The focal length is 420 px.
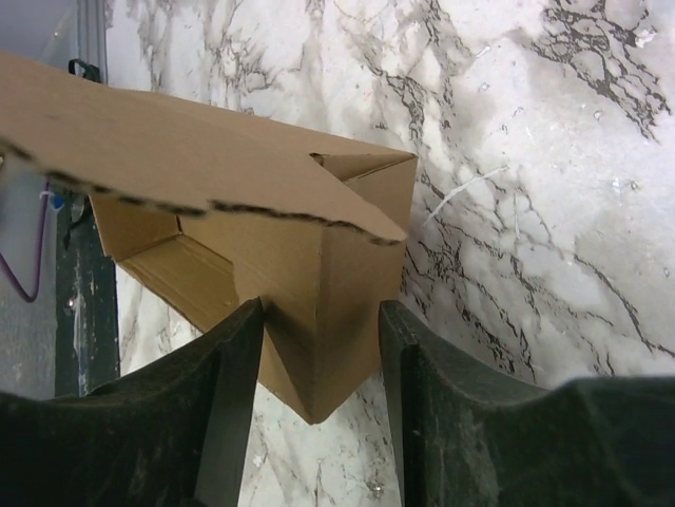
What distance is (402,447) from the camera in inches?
4.08

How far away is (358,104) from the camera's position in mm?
224

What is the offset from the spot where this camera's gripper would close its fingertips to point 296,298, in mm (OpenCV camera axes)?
(-7, -5, -19)

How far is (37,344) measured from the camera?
1.530 feet

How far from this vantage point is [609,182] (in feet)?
0.47

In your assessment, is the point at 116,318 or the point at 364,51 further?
the point at 116,318

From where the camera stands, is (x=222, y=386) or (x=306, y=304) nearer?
(x=222, y=386)

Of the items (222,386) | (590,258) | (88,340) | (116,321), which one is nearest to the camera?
(222,386)

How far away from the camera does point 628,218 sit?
0.14 meters

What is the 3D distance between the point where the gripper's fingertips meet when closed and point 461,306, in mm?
61

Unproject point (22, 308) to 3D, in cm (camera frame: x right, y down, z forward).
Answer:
(-40.2, 6.8, 52.0)

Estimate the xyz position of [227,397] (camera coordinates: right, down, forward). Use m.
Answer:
(-0.026, 0.033, 0.097)

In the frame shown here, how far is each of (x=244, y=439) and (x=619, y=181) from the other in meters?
0.15

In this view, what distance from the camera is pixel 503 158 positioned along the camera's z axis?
0.17 meters

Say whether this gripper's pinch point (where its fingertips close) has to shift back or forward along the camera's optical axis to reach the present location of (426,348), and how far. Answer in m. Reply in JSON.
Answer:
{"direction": "back", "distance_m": 0.053}

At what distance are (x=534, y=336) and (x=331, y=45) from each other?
195mm

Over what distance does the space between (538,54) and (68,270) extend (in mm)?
474

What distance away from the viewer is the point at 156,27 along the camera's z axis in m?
0.41

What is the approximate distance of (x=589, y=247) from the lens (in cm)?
14.5

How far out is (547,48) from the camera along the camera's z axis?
0.17 m

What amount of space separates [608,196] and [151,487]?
6.20 inches

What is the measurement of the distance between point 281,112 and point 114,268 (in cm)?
23.0

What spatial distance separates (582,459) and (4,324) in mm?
713

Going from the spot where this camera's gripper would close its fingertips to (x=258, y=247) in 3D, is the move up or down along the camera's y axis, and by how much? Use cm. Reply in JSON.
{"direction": "up", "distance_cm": 2.1}

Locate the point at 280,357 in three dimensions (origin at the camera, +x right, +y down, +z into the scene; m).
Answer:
(-0.021, 0.037, 0.149)

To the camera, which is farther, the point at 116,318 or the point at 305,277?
the point at 116,318

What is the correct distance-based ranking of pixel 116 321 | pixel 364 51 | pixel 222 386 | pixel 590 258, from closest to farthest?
pixel 222 386
pixel 590 258
pixel 364 51
pixel 116 321
